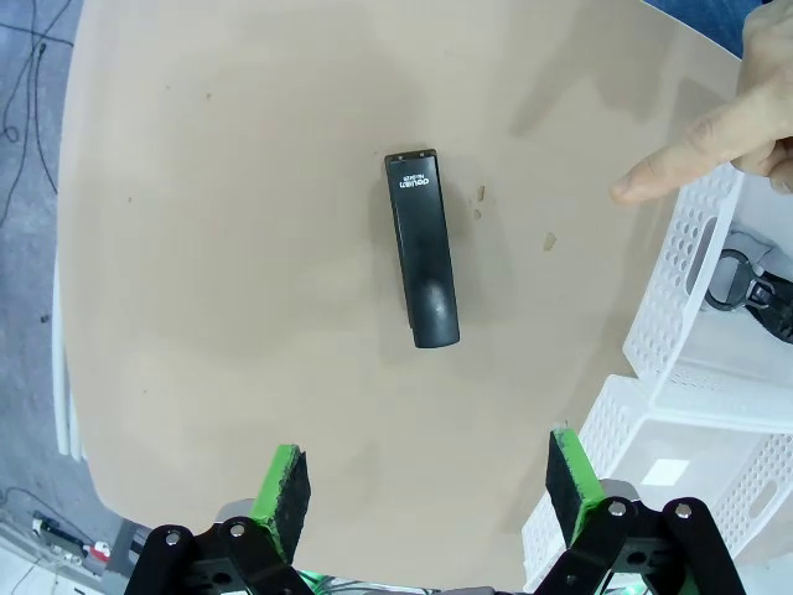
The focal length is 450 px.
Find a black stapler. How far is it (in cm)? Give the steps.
Position in the image: (421, 248)
Opposite edges: (409, 151), (437, 348)
Size in the image = √((437 - 409)² + (348 - 151)²) = 199 px
Physical size ≈ 11.7 cm
Depth = focal length · physical size / size in the image = 450 · 11.7 / 199 = 26.5 cm
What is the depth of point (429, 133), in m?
0.264
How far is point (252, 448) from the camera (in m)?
0.367
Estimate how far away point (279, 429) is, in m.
0.359
